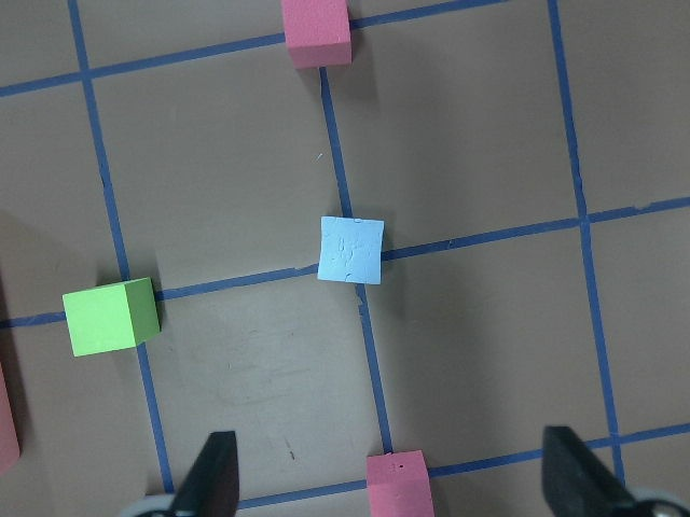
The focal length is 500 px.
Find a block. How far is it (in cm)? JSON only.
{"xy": [113, 317], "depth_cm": 47.1}
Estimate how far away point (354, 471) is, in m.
0.54
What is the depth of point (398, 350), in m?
0.53
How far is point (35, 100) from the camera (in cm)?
51.7
